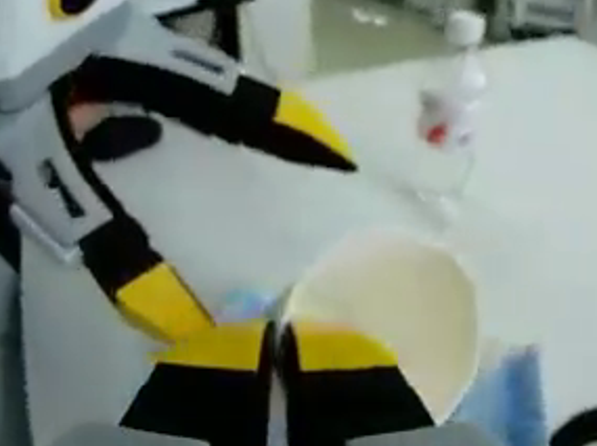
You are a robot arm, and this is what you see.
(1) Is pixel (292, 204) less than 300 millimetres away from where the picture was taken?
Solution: No
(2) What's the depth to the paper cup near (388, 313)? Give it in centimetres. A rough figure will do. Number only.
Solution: 14
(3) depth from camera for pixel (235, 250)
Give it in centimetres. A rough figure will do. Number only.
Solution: 37
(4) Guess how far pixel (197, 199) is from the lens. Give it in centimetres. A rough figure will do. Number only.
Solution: 42
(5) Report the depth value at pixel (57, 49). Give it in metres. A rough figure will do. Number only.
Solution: 0.13
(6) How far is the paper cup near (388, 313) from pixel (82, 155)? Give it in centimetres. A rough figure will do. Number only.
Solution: 12
